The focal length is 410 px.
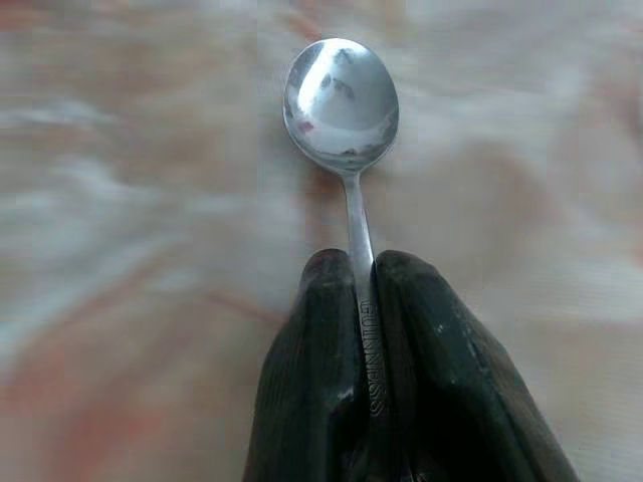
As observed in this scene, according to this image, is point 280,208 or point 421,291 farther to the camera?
point 280,208

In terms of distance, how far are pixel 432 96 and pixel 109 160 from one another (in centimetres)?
13.7

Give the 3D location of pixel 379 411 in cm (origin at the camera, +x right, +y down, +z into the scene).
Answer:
(1.1, 3.2, 7.1)

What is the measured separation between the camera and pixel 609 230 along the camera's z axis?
12.0cm

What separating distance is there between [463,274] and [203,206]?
0.300 ft

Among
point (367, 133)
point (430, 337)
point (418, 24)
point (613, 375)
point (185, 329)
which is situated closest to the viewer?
point (430, 337)

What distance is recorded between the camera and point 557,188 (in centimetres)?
13.1

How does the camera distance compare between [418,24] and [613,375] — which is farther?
[418,24]

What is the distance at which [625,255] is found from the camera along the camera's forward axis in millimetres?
114

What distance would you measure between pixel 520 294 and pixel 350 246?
4.9 centimetres

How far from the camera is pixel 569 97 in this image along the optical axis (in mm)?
159

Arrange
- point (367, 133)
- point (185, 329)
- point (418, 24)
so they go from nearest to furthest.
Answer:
point (185, 329)
point (367, 133)
point (418, 24)

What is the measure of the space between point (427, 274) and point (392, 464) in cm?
3.4

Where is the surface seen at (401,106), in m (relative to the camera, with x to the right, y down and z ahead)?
(0.032, -0.050, 0.160)

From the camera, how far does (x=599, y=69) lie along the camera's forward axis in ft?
0.556

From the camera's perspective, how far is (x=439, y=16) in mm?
215

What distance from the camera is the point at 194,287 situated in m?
0.125

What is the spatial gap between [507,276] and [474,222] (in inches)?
0.80

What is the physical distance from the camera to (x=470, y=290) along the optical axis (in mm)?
111

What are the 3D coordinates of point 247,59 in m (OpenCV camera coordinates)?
(-0.037, -0.090, 0.209)

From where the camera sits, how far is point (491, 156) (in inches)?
5.55

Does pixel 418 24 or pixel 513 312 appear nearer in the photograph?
pixel 513 312

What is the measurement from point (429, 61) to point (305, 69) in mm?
77
